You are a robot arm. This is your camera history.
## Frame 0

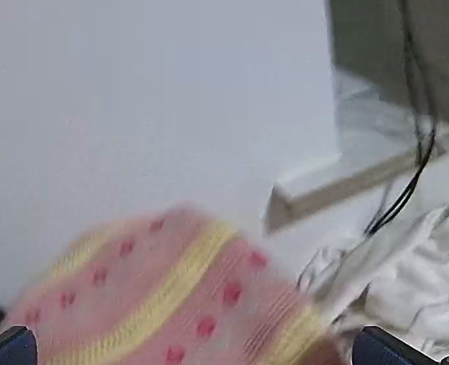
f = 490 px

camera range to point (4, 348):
11.3 cm
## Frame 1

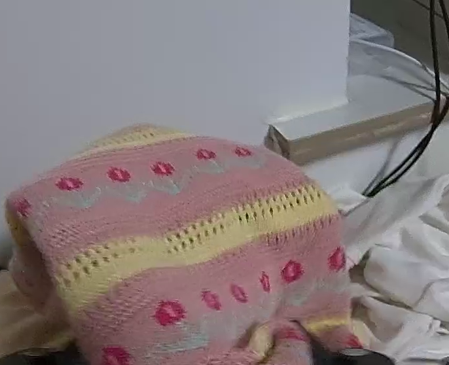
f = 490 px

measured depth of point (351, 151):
37.2 cm
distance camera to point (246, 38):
32.6 cm
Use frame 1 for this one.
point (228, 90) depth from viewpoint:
34.1 cm
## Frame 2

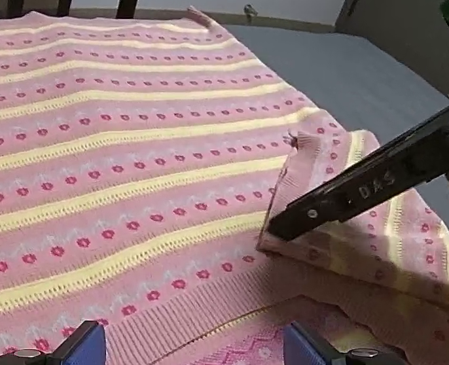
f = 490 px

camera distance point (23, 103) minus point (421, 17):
-194.1 cm
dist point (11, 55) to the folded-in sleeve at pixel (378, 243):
31.5 cm
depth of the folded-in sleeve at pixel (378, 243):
30.3 cm
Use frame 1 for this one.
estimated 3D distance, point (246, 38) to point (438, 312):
21.4 cm
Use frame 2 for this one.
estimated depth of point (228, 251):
28.2 cm
